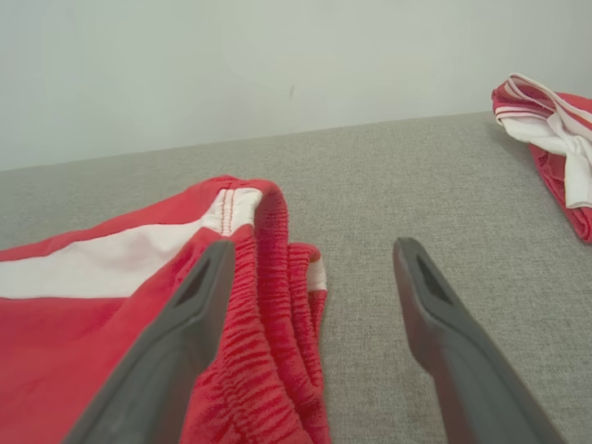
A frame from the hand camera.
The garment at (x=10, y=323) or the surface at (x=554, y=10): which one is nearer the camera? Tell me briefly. The garment at (x=10, y=323) is nearer.
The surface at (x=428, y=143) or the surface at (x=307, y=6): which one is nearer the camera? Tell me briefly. The surface at (x=428, y=143) is nearer.
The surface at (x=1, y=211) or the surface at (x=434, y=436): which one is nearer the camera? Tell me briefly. The surface at (x=434, y=436) is nearer.
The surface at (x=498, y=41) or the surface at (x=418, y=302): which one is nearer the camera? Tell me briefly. The surface at (x=418, y=302) is nearer.
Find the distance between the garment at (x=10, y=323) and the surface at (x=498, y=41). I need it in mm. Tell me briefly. My estimate is 565mm.
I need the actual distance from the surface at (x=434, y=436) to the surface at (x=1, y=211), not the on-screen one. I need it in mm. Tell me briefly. Roughly 381mm.
